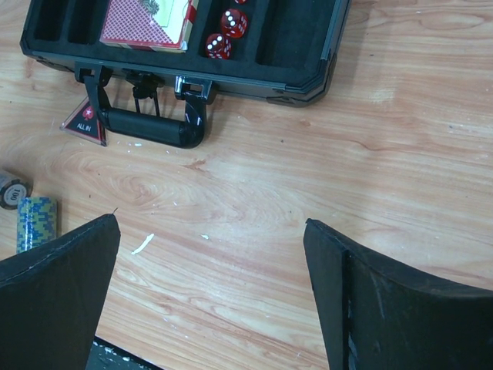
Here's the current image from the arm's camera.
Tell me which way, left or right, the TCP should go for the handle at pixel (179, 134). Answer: left
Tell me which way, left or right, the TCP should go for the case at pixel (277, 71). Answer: right
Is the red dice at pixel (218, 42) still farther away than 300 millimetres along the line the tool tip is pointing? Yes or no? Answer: no
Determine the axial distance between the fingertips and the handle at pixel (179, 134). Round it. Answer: 15 centimetres
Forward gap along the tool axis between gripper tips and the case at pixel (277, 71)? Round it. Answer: 15 centimetres
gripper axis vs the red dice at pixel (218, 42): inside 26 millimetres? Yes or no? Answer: yes
